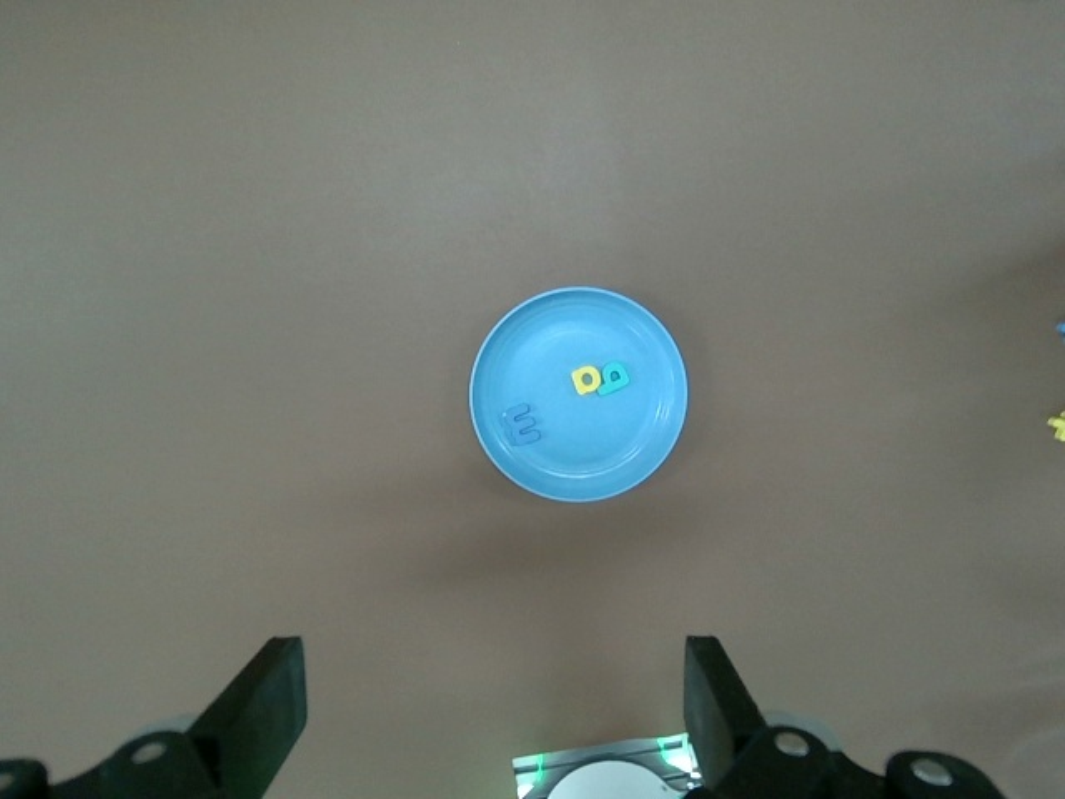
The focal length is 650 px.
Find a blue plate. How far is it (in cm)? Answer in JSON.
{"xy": [578, 382], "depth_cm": 60.0}
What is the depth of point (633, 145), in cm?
57.3
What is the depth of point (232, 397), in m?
0.608
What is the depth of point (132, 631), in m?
0.649
